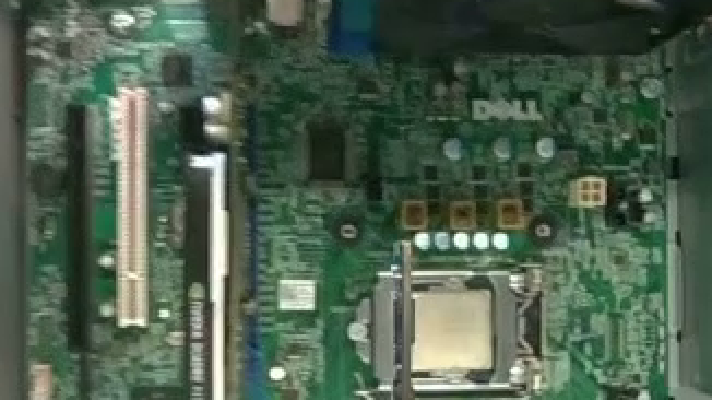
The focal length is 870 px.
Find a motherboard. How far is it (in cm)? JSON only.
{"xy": [234, 175], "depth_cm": 25.8}
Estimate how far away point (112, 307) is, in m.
0.312
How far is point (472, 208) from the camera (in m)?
0.324
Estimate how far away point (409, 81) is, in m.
0.331
